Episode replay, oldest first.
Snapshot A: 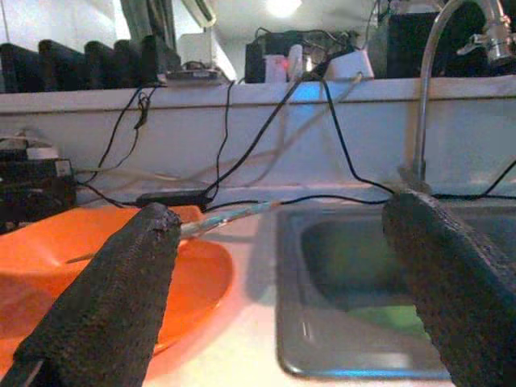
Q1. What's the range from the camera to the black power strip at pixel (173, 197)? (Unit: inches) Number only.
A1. 24.2

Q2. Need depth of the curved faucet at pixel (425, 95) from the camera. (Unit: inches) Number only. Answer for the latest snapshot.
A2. 22.1

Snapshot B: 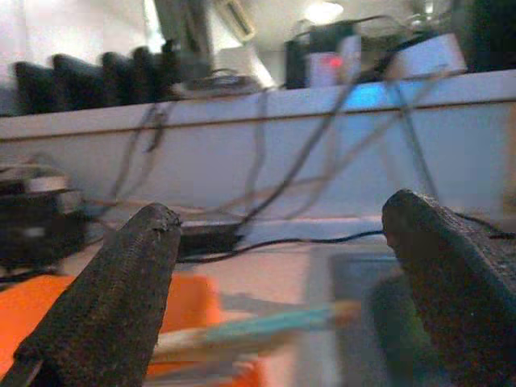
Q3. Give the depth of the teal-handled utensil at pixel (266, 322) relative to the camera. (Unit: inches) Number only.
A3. 6.0

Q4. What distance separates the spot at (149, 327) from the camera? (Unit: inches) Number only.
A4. 2.9

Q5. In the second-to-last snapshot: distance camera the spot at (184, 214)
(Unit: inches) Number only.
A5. 14.5

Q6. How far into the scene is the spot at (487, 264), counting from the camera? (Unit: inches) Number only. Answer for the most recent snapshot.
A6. 2.5

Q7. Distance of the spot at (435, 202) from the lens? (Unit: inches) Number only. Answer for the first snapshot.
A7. 3.4

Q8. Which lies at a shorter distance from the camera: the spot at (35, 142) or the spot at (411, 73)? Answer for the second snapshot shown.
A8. spot at (411, 73)

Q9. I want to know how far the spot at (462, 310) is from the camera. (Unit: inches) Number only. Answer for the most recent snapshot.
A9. 2.6

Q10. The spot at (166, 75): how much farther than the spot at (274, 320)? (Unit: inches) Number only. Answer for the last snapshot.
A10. 15.9

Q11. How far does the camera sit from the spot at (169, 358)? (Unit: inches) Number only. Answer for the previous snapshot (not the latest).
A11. 8.6

